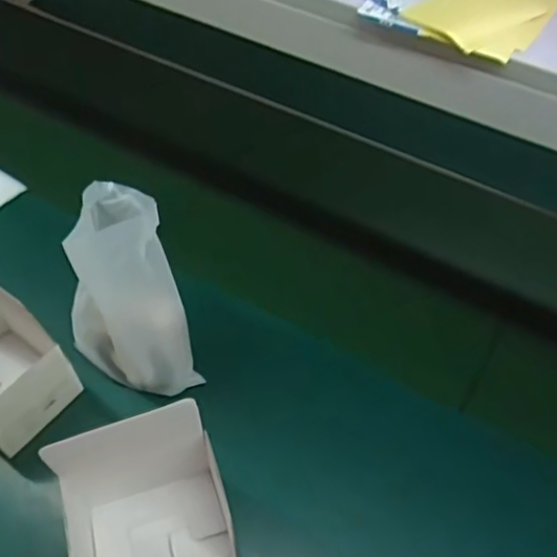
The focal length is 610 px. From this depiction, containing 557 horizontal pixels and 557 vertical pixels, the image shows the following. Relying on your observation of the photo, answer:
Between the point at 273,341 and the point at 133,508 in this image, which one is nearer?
the point at 133,508

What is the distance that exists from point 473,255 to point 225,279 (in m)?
0.460

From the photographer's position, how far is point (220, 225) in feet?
3.785

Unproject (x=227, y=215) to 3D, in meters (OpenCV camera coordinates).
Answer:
(-0.096, -0.117, 1.143)

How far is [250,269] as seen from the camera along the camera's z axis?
116.7 centimetres

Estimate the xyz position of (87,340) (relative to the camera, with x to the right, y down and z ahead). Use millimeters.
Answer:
(-222, 72, 707)

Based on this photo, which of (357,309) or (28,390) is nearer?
(28,390)

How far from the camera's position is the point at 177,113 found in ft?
3.663

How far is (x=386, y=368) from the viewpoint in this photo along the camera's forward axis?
1.115m

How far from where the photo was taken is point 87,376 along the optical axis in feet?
2.505

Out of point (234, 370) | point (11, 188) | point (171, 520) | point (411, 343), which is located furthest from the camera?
point (411, 343)

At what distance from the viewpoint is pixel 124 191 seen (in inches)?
26.80

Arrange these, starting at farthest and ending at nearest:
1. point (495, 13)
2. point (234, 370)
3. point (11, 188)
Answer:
point (11, 188) > point (234, 370) > point (495, 13)

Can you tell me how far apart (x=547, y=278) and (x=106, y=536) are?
2.396ft

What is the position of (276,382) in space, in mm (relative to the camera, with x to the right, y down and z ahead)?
(-3, 133, 773)

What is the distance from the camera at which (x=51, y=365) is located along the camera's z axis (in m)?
0.678

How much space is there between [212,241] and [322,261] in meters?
0.215

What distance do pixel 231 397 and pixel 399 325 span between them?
1.390 ft

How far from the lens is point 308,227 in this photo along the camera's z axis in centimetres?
110.9

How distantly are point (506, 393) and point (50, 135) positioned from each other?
0.931 m

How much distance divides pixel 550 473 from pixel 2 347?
2.403 feet

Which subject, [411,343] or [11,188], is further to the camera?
[411,343]

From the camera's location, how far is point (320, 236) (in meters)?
1.110
